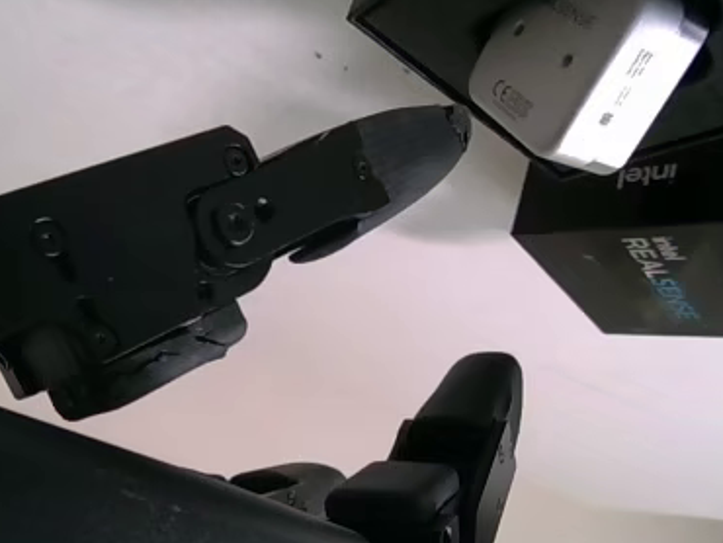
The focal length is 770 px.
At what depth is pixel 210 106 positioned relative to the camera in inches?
13.87

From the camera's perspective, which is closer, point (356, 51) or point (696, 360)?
point (356, 51)

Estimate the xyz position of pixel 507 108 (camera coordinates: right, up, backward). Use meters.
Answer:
(0.035, 0.039, -0.195)

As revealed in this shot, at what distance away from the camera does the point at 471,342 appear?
55.8 centimetres

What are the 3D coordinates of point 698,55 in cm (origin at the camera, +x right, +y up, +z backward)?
(7.8, 5.0, -18.8)

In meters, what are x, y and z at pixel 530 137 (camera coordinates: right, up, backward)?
(0.040, 0.031, -0.188)

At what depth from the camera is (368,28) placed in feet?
0.686

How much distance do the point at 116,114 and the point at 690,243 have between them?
10.65 inches

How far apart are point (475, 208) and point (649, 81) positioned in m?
0.191

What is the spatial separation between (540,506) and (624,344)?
0.697m

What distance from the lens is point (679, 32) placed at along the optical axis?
175 millimetres

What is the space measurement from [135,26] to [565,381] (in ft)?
1.327

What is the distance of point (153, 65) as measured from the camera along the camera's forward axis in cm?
33.3

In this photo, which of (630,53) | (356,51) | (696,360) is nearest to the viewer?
(630,53)

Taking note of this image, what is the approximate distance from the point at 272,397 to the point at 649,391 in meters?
0.493

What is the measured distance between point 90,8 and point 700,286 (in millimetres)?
256

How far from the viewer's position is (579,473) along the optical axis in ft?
2.869

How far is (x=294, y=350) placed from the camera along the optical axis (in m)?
0.736

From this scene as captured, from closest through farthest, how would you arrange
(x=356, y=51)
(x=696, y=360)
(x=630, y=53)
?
1. (x=630, y=53)
2. (x=356, y=51)
3. (x=696, y=360)

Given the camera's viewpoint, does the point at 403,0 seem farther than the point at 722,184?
No

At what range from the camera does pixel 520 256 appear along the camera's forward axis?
0.406 metres

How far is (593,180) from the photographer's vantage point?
28.1 cm

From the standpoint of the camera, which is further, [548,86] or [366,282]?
[366,282]
